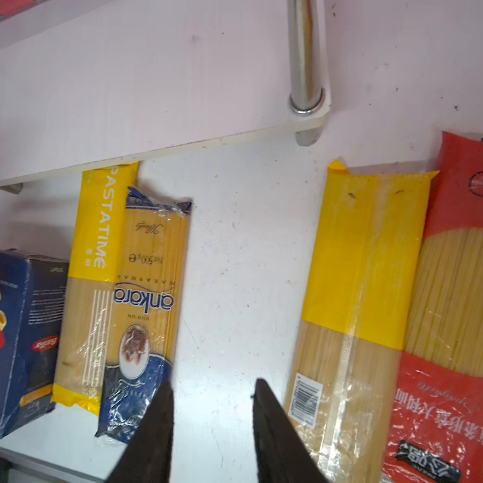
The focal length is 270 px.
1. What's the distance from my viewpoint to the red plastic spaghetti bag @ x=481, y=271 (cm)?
About 21.5 cm from the camera.
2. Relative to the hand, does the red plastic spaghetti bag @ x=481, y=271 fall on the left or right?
The answer is right.
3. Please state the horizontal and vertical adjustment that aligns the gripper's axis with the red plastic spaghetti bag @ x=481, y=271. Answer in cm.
It's 22.0 cm to the right and 3.0 cm down.
